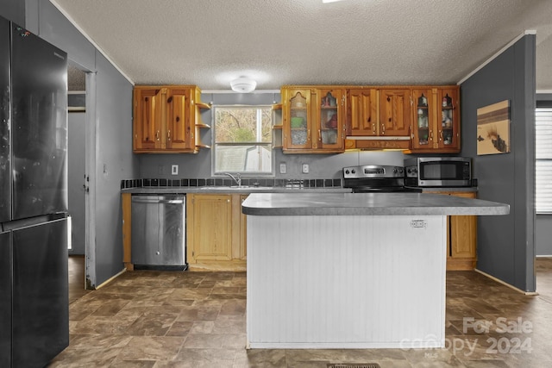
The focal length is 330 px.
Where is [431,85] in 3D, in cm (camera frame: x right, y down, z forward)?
(208, -132, 447)

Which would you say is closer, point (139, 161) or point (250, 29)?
point (250, 29)

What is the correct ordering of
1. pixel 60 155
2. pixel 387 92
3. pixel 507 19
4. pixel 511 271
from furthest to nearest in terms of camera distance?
1. pixel 387 92
2. pixel 511 271
3. pixel 507 19
4. pixel 60 155

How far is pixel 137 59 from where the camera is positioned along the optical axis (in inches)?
145

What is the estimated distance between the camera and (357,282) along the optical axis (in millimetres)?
2041

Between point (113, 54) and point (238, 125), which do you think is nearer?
point (113, 54)

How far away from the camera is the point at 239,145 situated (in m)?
4.73

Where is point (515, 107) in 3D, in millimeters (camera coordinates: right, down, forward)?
(2349, -753, 3275)

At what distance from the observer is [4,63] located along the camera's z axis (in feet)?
5.04

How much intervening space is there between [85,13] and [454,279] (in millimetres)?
4404

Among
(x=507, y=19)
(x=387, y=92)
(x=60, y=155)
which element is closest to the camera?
(x=60, y=155)

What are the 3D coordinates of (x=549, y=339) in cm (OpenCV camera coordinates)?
(184, 105, 225)

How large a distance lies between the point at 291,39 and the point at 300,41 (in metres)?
0.10

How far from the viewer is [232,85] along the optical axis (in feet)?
13.4

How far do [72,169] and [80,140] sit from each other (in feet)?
1.42

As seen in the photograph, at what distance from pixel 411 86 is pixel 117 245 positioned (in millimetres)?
4193

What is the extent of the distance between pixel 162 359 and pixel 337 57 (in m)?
3.21

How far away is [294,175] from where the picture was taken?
4766 mm

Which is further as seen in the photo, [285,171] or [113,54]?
[285,171]

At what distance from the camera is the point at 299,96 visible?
4.45 m

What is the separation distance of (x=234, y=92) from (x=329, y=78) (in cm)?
136

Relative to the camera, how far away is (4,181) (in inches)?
60.2

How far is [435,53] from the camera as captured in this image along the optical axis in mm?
3498
